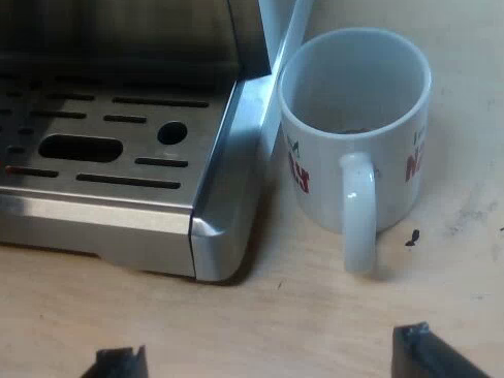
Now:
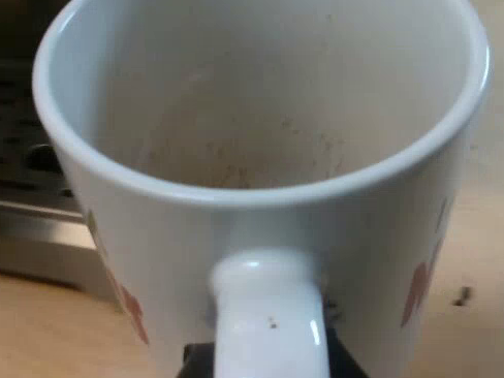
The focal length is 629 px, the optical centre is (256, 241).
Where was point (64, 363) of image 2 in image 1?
[93, 316]
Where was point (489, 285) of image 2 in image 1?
[434, 227]
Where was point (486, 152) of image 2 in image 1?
[432, 110]
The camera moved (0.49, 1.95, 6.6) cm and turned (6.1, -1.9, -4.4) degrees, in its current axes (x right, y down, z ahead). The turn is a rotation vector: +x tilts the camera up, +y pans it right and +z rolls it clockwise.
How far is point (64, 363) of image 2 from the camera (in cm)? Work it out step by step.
Match in image 1: (93, 316)
Lens distortion: small
With the camera's turn undone = (93, 316) rotated by (-6.1, 1.9, 4.4) degrees = (105, 372)
Disparity in x = 105 - 64 = 41 px
Pixels from centre = 105 - 256 = -151 px
Depth = (focal length * move right - pixels from centre * move ahead) / disparity = (629 * 0.49 - (-151) * 6.6) / 41 = (308.21 - (-996.6)) / 41 = 1304.81 / 41 = 31.8 cm
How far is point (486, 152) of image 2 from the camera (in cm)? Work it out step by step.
Match in image 1: (432, 110)
Lens distortion: small
With the camera's turn undone = (432, 110) rotated by (-6.1, 1.9, 4.4) degrees = (459, 192)
Disparity in y = 192 - 152 = 40 px
Pixels from centre = 192 - 241 = -49 px
Depth = (focal length * move down - pixels from centre * move ahead) / disparity = (629 * 1.95 - (-49) * 6.6) / 40 = (1226.55 - (-323.4)) / 40 = 1549.95 / 40 = 38.7 cm
